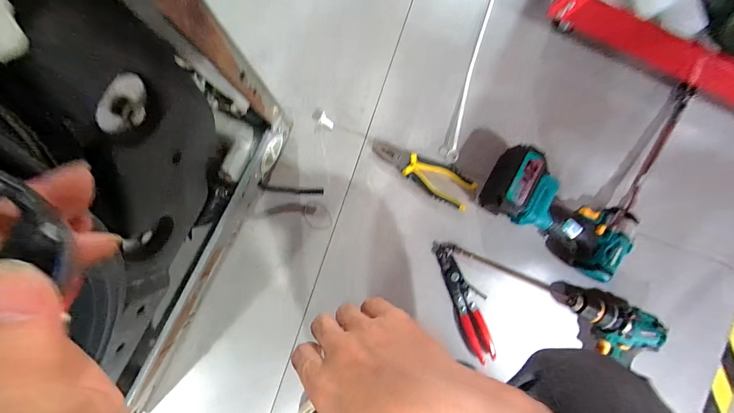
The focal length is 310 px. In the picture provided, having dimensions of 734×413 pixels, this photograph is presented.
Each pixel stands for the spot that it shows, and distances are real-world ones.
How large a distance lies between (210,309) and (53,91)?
1.527 feet

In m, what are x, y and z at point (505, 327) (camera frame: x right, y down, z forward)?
(0.252, 0.220, 0.572)

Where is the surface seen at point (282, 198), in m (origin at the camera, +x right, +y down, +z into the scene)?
(-0.146, -0.014, 0.547)

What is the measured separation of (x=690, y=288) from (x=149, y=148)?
0.737 m

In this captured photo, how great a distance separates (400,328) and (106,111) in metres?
0.230

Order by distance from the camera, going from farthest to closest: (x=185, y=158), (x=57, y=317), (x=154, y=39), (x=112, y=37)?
(x=185, y=158) → (x=154, y=39) → (x=112, y=37) → (x=57, y=317)

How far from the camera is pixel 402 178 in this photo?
1.777 ft

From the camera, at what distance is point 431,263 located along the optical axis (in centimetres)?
56.5

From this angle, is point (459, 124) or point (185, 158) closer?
point (185, 158)

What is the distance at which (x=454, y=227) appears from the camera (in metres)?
0.553

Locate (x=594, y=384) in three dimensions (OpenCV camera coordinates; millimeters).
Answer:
(170, 132, 235)

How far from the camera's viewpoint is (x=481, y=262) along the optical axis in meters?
0.539

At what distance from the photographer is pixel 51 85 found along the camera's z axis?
0.545ft

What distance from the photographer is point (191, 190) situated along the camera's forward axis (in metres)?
0.322

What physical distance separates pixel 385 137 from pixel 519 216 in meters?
0.252

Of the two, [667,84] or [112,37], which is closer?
[112,37]

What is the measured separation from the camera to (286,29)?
0.510 metres

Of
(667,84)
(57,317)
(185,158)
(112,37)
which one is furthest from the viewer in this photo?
(667,84)

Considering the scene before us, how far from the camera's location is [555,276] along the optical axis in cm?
55.2

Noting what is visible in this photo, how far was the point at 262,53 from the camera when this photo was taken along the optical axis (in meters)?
0.517

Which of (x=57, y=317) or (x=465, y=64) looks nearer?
(x=57, y=317)

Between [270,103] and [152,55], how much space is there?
6.97 inches

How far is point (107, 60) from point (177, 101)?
2.59 inches
